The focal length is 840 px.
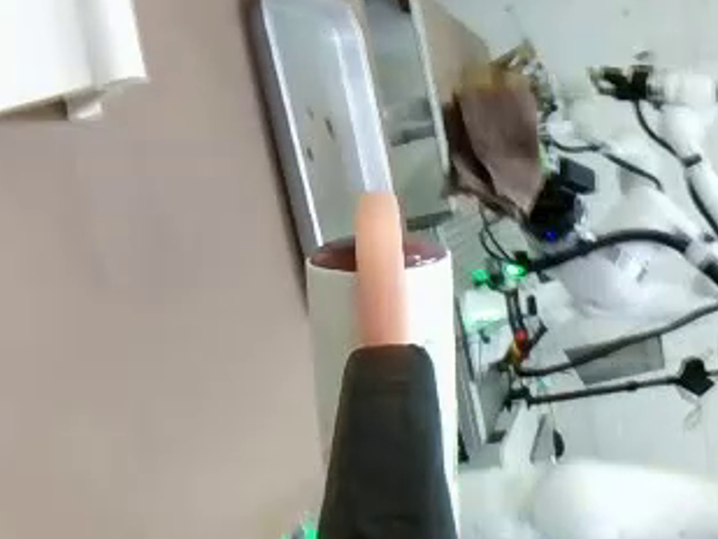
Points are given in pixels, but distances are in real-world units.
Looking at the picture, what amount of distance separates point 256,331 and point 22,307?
29.1cm

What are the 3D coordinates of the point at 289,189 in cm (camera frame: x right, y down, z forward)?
(-6.8, -8.0, 82.0)

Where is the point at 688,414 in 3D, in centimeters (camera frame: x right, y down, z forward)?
(156.5, 65.7, 372.2)

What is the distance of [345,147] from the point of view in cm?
100.8

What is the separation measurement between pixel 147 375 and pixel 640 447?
12.117 ft

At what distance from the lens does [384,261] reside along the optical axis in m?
0.172

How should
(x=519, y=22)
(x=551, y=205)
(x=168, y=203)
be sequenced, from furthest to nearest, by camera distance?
(x=519, y=22) > (x=551, y=205) > (x=168, y=203)

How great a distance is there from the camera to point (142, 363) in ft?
1.766

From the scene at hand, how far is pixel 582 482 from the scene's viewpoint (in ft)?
3.282

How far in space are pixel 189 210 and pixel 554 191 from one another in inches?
19.05

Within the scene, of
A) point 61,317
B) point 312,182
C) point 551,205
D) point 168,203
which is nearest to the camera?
point 61,317

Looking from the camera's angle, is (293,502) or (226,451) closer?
(226,451)

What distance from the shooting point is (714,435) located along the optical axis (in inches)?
145.58

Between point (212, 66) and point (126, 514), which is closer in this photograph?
point (126, 514)

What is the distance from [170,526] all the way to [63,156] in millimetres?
249

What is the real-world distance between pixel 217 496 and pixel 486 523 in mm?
542

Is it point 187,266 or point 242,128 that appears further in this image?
point 242,128

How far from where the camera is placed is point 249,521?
0.634m

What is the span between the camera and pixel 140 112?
58.8 centimetres

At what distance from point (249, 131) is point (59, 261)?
318 millimetres

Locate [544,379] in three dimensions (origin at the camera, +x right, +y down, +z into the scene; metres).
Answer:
(0.658, 0.383, 2.901)

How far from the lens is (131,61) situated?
0.413 metres

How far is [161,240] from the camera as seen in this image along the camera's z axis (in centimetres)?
58.9
